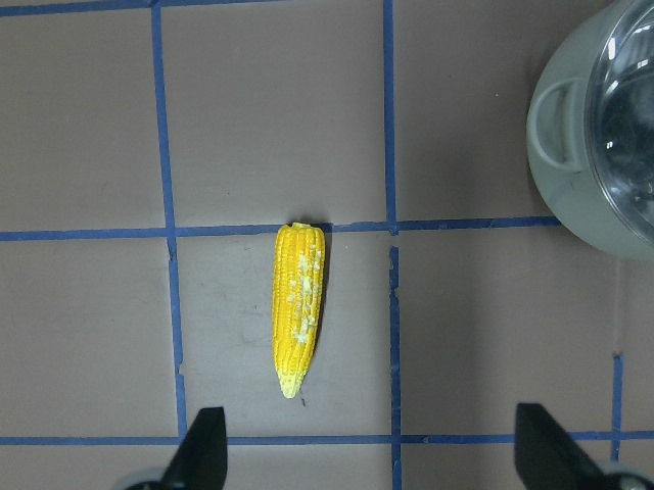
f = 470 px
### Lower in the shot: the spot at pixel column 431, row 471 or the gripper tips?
The spot at pixel column 431, row 471 is lower in the shot.

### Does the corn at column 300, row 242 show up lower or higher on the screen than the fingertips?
In the image, the corn at column 300, row 242 appears higher than the fingertips.

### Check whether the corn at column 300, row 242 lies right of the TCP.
no

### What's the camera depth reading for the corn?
46.2 cm from the camera.

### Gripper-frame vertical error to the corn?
Nudge it 2.7 cm up.

